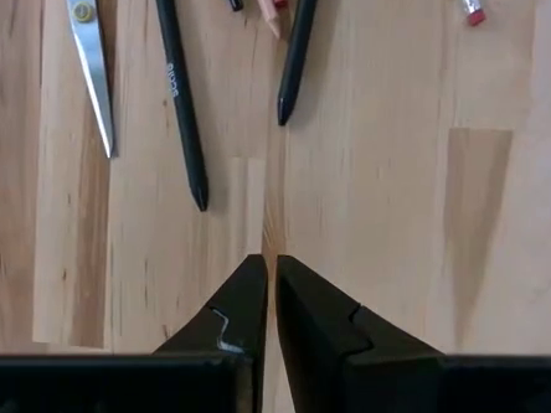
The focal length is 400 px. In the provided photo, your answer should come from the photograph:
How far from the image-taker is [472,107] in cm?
22.0

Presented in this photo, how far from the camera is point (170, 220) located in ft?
0.731

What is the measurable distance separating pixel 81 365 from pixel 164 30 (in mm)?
219

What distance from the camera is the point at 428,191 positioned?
0.220 m

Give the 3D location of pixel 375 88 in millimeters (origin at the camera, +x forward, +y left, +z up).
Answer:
(220, -53, 63)

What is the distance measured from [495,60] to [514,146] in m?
0.047

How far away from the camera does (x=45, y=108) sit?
22.4 cm

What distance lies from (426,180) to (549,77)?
82mm

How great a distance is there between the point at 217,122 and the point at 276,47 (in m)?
0.052

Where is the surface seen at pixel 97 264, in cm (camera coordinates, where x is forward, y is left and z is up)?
(22.4, 10.3, -3.4)

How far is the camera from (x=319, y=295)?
0.264 ft

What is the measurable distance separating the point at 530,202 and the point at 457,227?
39mm

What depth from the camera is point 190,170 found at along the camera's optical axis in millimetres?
217

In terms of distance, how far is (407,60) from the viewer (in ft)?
0.721

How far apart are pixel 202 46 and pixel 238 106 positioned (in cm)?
3.9

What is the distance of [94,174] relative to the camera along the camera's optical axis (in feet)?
0.733

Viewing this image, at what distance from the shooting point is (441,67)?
22.0 cm

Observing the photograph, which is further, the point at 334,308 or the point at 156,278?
the point at 156,278

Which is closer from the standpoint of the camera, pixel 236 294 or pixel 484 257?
pixel 236 294

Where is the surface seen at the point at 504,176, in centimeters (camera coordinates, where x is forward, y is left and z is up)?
(22.0, -11.9, 1.6)
